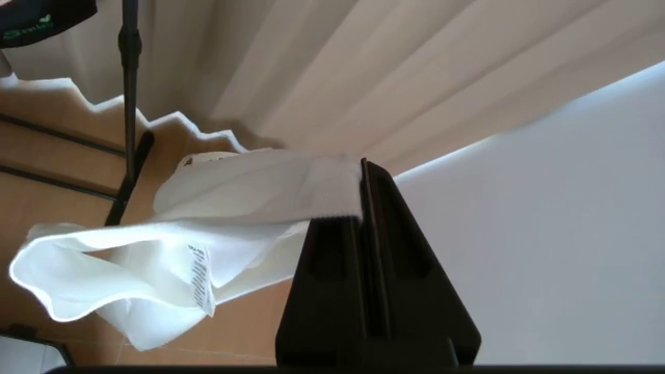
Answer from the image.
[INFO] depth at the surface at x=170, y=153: 1.247 meters
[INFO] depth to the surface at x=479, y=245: 0.985 meters
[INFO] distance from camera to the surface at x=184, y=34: 0.895 meters
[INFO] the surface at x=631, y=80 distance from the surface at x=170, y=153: 1.376 meters
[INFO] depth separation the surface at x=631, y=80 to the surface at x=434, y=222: 0.388 meters
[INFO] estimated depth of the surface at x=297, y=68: 0.919 meters
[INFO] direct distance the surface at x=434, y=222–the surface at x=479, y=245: 0.199 meters
